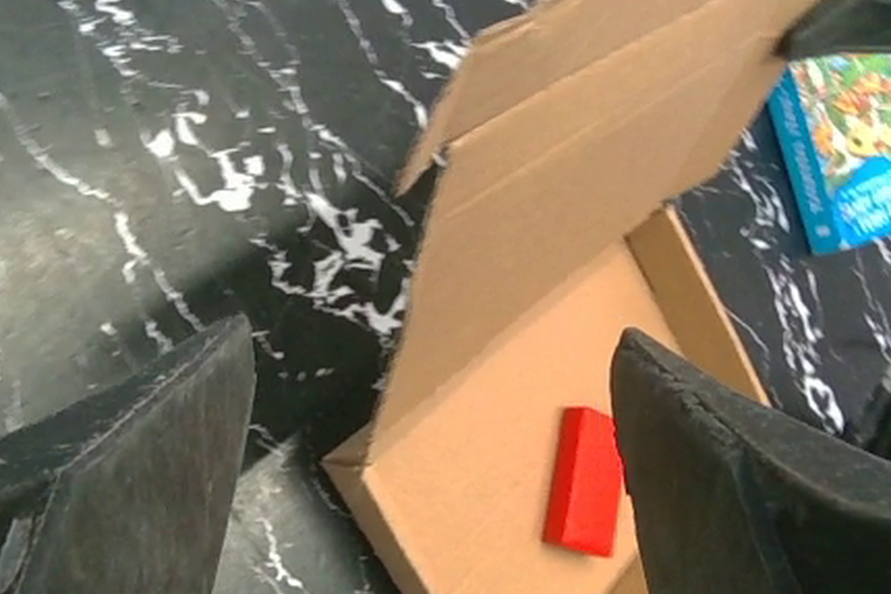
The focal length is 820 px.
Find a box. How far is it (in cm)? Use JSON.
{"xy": [601, 102], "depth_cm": 23.1}
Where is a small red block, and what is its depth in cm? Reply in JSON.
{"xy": [587, 472], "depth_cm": 34.4}
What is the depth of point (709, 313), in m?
0.398
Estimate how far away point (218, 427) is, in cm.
12.4
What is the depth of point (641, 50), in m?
0.230
